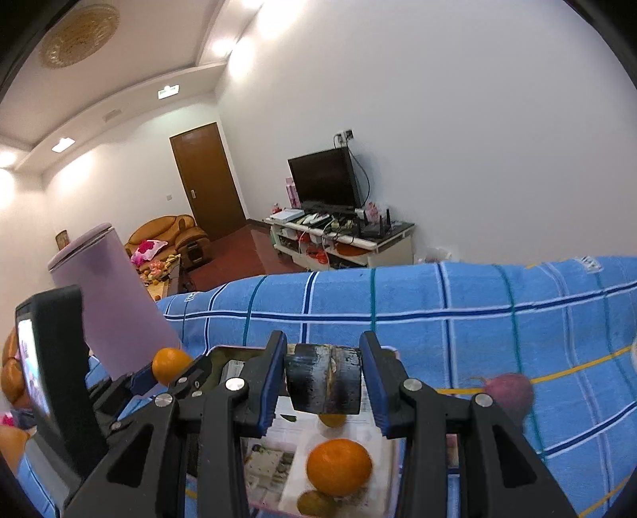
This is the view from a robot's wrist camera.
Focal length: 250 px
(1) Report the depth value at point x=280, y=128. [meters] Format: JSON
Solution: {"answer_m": 2.166}
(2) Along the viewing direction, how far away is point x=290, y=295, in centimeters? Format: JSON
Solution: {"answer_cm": 30.1}
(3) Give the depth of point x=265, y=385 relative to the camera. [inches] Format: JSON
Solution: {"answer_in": 3.0}
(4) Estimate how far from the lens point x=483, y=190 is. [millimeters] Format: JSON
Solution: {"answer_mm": 972}
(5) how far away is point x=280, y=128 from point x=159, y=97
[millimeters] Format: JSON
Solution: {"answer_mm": 2544}
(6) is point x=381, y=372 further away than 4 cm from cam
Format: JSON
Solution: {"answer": true}
